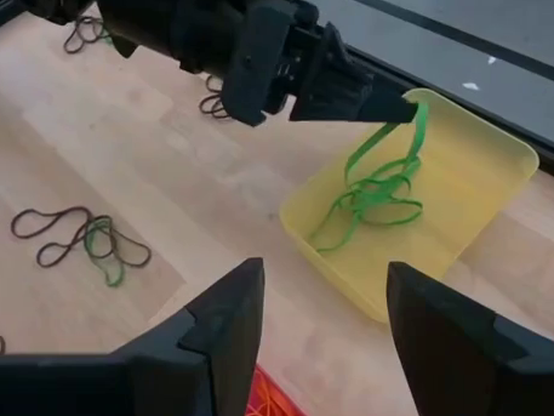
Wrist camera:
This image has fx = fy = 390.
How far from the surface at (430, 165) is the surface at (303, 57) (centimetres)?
22.0 centimetres

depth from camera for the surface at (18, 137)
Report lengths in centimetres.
49.9 centimetres

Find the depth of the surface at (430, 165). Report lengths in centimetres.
38.5 centimetres

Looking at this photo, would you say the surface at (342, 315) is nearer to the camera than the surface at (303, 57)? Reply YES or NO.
NO

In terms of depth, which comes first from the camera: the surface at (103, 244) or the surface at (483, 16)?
the surface at (103, 244)

